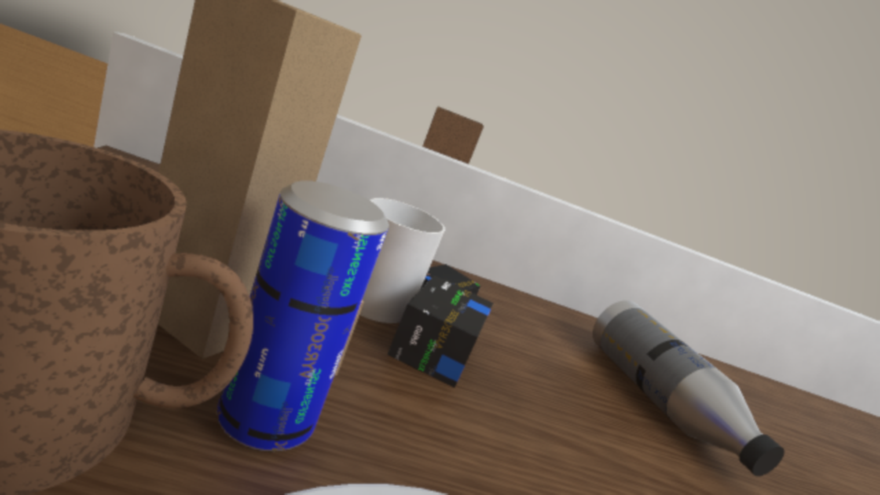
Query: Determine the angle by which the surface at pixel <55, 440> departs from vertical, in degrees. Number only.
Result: 2
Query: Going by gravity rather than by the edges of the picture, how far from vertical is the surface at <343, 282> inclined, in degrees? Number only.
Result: 0
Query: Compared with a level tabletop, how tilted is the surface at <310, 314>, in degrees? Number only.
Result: 90
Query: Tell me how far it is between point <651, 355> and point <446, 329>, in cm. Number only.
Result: 21.8
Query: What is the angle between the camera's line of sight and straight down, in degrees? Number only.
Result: 72
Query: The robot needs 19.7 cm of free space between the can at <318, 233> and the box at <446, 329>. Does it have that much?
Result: Nope
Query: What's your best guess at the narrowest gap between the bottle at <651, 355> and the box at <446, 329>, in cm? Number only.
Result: 15.4
